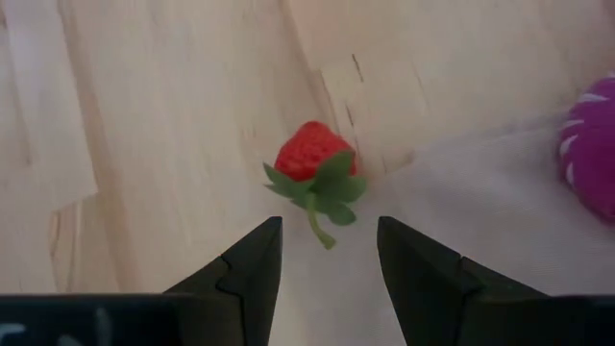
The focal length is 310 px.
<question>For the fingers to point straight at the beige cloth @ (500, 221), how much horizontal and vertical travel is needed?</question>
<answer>Right by 60 millimeters and up by 0 millimeters.</answer>
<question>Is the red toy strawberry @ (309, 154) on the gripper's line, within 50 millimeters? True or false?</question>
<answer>True.</answer>
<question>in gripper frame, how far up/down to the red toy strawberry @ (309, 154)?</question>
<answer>Up by 23 millimeters.</answer>
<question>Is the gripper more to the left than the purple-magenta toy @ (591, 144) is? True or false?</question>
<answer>True.</answer>
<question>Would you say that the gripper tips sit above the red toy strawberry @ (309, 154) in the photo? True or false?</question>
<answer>False.</answer>
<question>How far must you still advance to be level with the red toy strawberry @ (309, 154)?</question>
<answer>14 millimeters.</answer>
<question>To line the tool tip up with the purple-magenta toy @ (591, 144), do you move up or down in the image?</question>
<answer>Up.</answer>
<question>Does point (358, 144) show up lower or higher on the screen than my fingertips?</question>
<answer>Higher.</answer>
